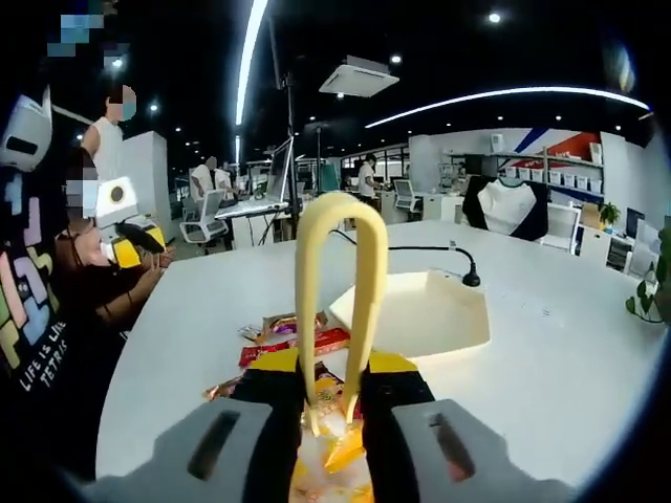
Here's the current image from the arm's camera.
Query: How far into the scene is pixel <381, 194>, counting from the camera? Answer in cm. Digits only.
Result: 427.6
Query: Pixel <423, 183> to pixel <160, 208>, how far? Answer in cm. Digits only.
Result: 625.9
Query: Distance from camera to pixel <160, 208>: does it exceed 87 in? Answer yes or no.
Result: yes
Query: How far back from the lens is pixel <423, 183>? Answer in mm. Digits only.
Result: 5234
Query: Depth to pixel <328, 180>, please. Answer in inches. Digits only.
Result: 74.4
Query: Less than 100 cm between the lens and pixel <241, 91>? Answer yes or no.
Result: no
